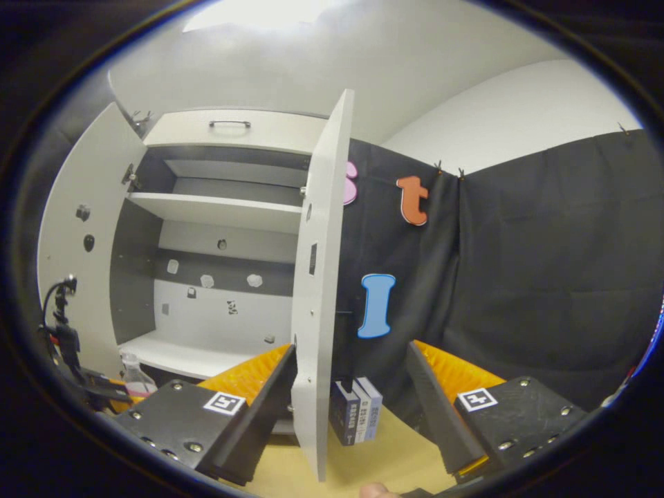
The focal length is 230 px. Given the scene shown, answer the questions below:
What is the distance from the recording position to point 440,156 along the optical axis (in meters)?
1.399

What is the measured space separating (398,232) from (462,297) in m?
0.454

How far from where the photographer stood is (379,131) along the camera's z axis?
7.006ft

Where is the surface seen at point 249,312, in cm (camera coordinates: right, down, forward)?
(-27.1, 23.2, 65.6)

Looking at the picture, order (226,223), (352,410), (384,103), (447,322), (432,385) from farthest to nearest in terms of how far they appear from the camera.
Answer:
1. (384,103)
2. (447,322)
3. (226,223)
4. (352,410)
5. (432,385)

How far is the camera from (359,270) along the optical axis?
873 millimetres

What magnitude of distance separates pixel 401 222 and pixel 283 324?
0.669 meters

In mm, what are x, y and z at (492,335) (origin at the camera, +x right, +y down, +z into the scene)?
(633, 393, 646)

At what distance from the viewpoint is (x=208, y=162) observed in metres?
0.528

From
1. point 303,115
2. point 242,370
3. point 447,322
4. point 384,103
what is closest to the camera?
point 242,370

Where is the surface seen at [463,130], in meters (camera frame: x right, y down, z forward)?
(0.954, -1.019, 1.211)

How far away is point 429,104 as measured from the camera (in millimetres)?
1558

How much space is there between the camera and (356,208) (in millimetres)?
898

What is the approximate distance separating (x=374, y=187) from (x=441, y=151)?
38.21 inches

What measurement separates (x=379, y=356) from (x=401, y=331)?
0.542ft

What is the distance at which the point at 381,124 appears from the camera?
202.3cm

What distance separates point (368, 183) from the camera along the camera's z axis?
3.035ft

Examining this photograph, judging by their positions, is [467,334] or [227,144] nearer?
[227,144]

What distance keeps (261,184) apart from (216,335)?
1.953 feet

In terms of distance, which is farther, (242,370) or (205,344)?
(205,344)

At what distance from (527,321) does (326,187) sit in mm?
849

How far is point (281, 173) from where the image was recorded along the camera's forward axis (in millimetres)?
615

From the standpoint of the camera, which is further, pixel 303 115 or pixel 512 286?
pixel 512 286
